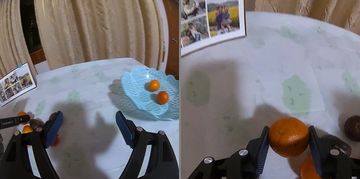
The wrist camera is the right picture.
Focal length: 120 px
straight-line distance the round brown fruit seen at (356, 128) to the surface at (268, 175): 0.127 meters.
the surface at (248, 31) observed depth: 0.271 meters.
nearer the camera, the round brown fruit seen at (356, 128) or the dark oval fruit seen at (337, 143): The dark oval fruit.
camera range to the surface at (323, 46): 0.266 meters.
nearest to cam (the surface at (268, 175)|the surface at (195, 102)): The surface at (268, 175).
the surface at (261, 93) distance from viewpoint: 0.170 meters.
farther item, the surface at (337, 117) vs the surface at (303, 76): The surface at (303, 76).
